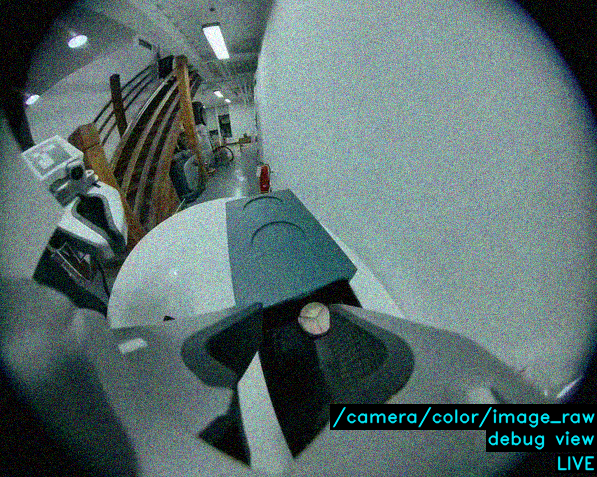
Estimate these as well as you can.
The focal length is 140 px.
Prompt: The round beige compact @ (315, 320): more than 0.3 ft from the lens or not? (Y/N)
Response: Y

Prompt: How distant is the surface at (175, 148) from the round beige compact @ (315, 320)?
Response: 10.2 ft

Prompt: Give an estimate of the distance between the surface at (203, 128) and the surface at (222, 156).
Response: 3.0 ft

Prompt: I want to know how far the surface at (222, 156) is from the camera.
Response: 10.0 ft

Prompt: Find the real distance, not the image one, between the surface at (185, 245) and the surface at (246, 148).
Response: 17.0 ft

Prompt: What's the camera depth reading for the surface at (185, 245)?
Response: 0.9 ft

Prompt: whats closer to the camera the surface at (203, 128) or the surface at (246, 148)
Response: The surface at (203, 128)

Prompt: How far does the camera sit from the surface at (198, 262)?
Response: 0.8 ft

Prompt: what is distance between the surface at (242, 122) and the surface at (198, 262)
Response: 19.5 ft

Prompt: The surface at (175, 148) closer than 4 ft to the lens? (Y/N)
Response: N

